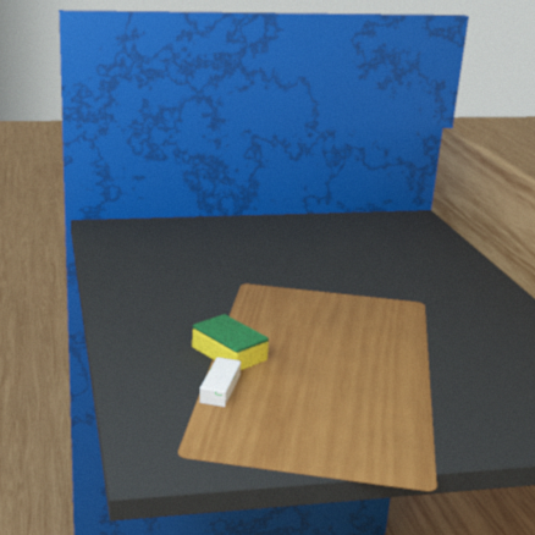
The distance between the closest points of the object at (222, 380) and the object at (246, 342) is 6 millimeters.
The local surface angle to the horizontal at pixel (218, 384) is 1 degree.
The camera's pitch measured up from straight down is 67 degrees.
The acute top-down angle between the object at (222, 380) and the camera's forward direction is 10 degrees.
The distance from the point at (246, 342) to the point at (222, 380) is 86 millimeters.
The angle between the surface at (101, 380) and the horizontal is 0 degrees.
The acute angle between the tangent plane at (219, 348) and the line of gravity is 2 degrees.
